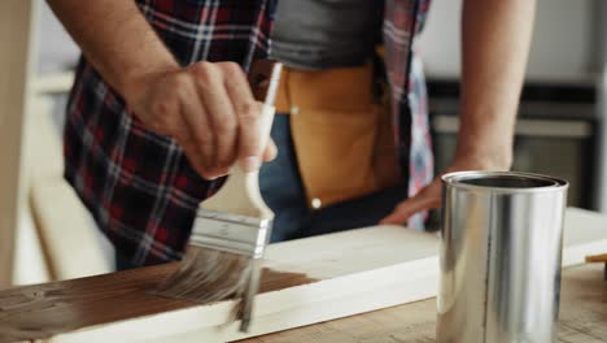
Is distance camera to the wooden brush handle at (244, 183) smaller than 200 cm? yes
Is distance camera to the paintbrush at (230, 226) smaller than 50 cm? no
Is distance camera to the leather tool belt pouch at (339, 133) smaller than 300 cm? yes
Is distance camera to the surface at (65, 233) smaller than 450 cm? yes
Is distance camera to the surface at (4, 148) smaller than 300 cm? yes
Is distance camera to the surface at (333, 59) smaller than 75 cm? no
